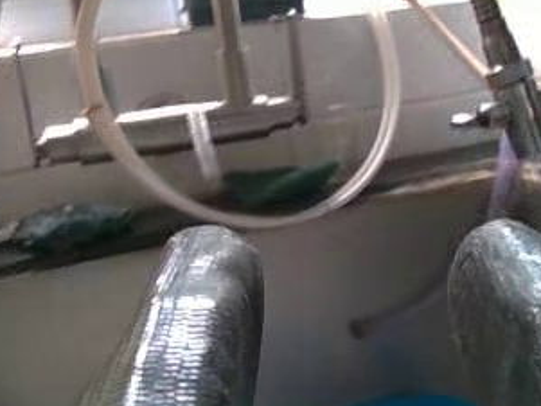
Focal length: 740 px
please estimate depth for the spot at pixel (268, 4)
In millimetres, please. That's 551 millimetres.
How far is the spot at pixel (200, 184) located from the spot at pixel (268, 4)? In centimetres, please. I'd say 15.3 centimetres.
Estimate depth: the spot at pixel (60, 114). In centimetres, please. 49.6 centimetres, roughly.
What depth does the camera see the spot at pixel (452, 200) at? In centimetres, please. Somewhere near 55.9 centimetres.
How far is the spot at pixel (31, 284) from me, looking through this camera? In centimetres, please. Estimated at 47.8 centimetres.
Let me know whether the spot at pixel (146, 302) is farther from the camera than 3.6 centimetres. yes
